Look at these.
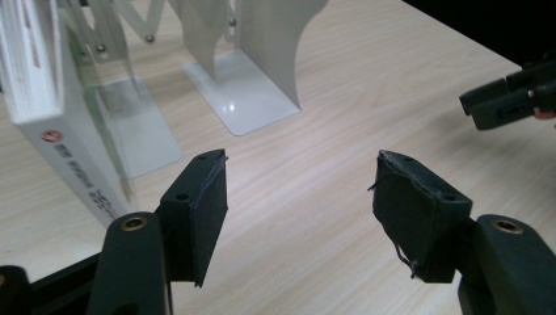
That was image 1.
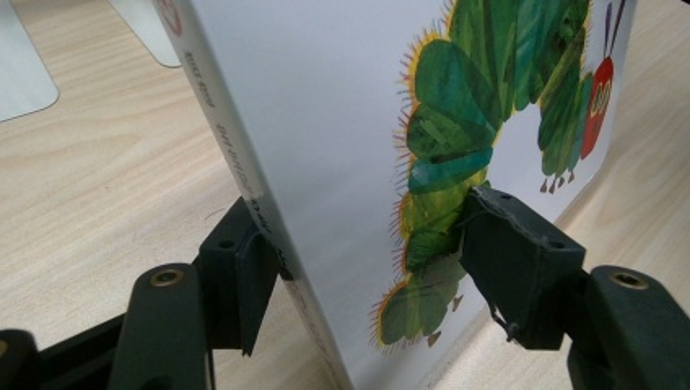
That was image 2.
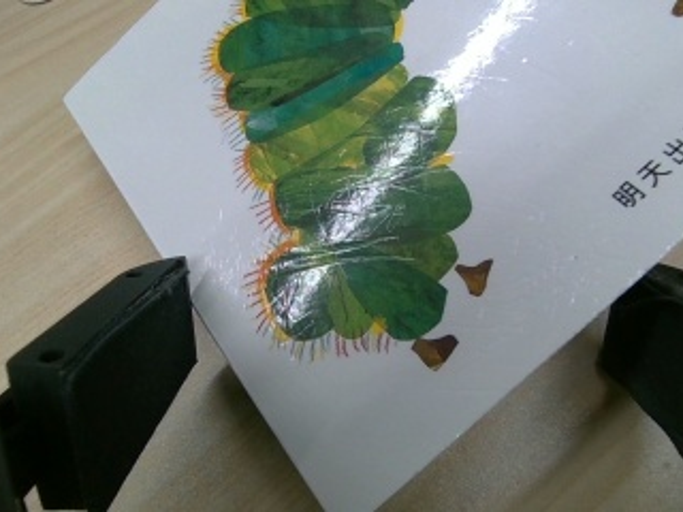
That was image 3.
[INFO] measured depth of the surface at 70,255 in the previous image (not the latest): 0.135 m
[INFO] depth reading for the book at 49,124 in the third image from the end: 0.112 m
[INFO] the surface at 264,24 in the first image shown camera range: 0.315 m
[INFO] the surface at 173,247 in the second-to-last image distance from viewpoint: 0.142 m
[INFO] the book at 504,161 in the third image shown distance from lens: 0.075 m
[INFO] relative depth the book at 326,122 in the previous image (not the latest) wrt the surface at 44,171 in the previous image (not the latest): -0.094 m
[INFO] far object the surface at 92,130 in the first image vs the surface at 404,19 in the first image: the surface at 404,19 in the first image
